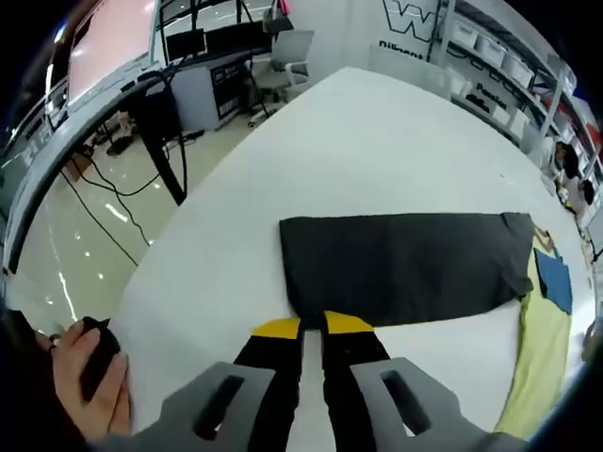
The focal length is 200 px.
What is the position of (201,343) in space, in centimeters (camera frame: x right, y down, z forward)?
(-7.4, 8.2, 10.8)

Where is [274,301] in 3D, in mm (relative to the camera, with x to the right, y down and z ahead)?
(-22, 53, 132)

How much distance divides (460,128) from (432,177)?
36.5 cm

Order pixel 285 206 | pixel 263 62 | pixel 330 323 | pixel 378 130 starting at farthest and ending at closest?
pixel 263 62 → pixel 378 130 → pixel 285 206 → pixel 330 323

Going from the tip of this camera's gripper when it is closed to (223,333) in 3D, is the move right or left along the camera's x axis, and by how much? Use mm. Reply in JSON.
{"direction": "left", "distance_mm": 54}

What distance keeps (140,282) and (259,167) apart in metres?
0.173

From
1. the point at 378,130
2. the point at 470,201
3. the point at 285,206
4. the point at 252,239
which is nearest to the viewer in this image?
the point at 252,239

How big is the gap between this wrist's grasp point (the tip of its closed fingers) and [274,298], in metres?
0.022

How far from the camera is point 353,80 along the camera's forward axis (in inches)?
19.61

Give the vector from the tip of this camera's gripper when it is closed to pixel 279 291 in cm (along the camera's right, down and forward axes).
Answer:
(-1.7, -0.4, 1.2)

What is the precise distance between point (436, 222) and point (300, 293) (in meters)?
0.156

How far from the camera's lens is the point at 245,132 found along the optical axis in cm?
164.4

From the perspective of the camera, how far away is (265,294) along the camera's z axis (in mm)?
135

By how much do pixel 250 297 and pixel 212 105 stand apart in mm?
1867

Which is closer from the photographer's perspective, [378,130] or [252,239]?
[252,239]

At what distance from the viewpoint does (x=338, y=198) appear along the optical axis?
191 millimetres

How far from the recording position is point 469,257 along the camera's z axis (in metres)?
0.154

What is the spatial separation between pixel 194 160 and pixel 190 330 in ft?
5.499

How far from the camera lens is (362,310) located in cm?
13.0

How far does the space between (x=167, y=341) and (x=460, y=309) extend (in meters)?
0.242

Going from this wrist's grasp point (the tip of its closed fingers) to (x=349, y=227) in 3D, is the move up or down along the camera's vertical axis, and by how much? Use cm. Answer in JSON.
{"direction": "up", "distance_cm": 4.9}

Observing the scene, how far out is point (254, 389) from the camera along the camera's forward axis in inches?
1.81

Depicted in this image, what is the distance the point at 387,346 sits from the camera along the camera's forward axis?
0.377ft

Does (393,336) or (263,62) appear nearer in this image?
(393,336)

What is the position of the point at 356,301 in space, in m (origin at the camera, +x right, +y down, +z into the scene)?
(0.036, 0.054, 0.133)

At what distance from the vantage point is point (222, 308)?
0.126 metres

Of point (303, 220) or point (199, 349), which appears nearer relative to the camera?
point (199, 349)
